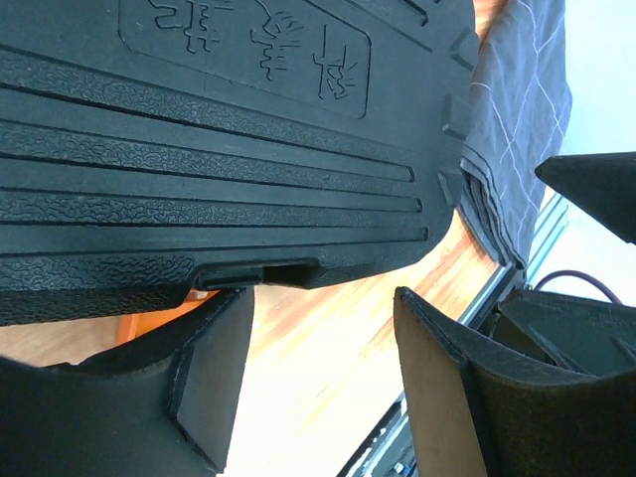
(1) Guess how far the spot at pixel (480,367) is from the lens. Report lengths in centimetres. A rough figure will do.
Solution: Approx. 7 centimetres
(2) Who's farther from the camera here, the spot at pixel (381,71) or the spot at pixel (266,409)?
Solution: The spot at pixel (266,409)
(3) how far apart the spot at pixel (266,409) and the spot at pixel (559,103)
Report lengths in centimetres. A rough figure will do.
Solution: Approx. 44 centimetres
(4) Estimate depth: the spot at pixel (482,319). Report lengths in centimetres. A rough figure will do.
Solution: Approx. 38 centimetres
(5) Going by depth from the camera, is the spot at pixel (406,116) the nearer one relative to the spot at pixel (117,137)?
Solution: No
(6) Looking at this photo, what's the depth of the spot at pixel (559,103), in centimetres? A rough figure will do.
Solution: Approx. 42 centimetres
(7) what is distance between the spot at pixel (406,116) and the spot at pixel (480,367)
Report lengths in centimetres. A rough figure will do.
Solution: Approx. 11 centimetres
